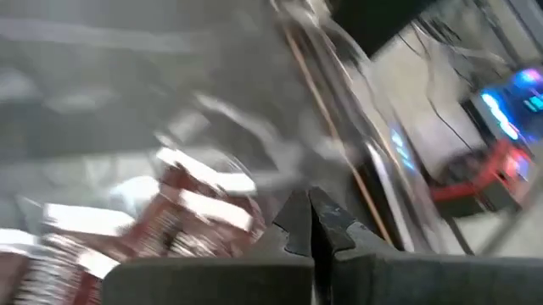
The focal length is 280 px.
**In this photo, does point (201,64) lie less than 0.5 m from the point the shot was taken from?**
yes

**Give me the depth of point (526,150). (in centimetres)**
I'd estimate 141 cm.

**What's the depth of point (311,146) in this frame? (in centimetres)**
Roughly 22 cm from the viewpoint.

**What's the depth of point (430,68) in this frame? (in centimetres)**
210 cm or so.

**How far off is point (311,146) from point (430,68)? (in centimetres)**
Estimated: 230 cm.

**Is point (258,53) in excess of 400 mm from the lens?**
no

